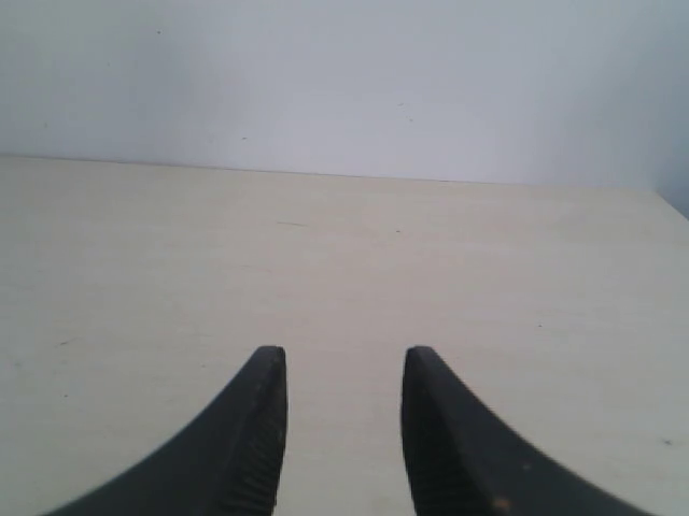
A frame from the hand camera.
Pick the nearer of the point at 565,237 and the point at 41,441. Answer in JSON.
=> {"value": "point at 41,441"}
Pick the nearer of the point at 299,468 and the point at 504,286. Answer in JSON.
=> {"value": "point at 299,468"}
Pick the nearer of the point at 266,159 and the point at 376,257. Answer in JSON.
=> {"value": "point at 376,257"}
How far is the point at 548,94 from where the picture was taken? Give it in centimeters. Answer in JSON.
=> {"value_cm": 63}
What distance is there between the point at 266,159 and the point at 565,237? Give it in centimeters. Answer in JSON.
=> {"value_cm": 37}
